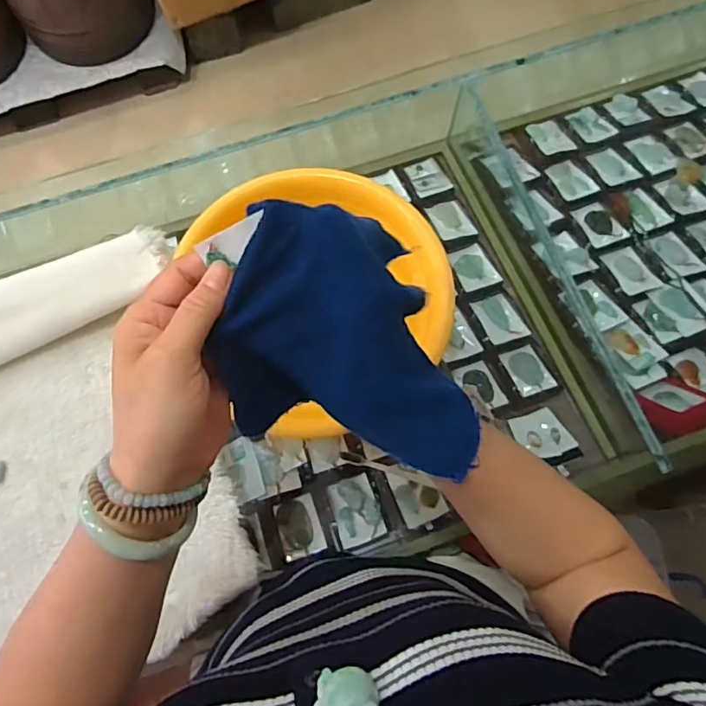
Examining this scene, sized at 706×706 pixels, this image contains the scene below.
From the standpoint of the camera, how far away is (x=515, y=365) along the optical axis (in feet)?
2.360

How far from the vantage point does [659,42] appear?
34.63 inches

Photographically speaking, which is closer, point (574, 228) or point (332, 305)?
point (332, 305)

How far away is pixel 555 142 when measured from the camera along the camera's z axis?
0.844 m

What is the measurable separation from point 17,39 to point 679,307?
194.2 centimetres

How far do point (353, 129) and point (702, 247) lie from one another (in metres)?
0.541

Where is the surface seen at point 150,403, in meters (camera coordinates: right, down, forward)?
(-0.098, 0.024, 0.261)

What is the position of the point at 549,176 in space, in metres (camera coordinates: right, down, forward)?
(0.298, -0.269, 0.822)

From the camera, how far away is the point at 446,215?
0.799m

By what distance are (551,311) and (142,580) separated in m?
0.626

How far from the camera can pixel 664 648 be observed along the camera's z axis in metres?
0.279

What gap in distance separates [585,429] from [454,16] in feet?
5.635

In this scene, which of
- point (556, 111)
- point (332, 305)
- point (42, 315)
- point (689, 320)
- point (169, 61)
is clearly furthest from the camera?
point (169, 61)

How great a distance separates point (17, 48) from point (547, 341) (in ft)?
6.107

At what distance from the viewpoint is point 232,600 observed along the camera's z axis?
534mm

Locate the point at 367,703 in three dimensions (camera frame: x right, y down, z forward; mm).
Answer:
(7, 163, 255)

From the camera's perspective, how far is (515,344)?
2.387ft

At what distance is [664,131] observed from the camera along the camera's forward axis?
2.814 feet

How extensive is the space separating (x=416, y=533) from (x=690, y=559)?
92.2 cm

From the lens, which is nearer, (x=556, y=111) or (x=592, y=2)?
(x=556, y=111)

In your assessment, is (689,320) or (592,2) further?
(592,2)

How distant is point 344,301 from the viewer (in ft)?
0.945

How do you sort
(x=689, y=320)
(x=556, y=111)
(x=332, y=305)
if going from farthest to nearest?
(x=556, y=111), (x=689, y=320), (x=332, y=305)
